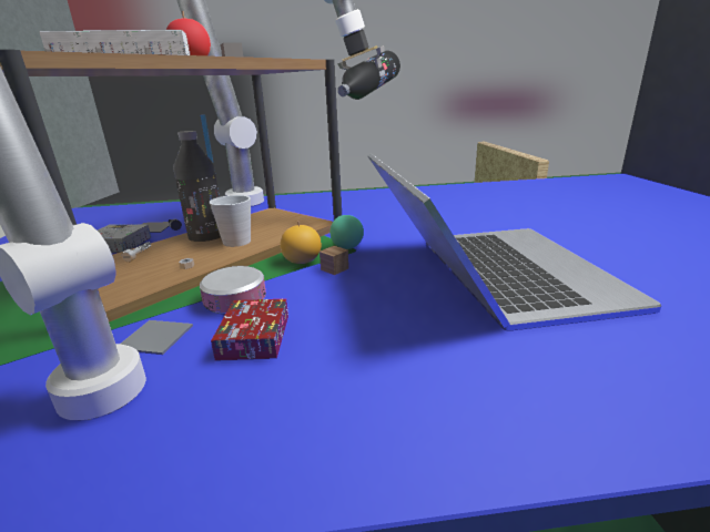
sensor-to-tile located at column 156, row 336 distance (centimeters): 48.9
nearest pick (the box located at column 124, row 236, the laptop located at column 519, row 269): laptop
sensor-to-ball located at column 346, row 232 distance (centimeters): 69.7
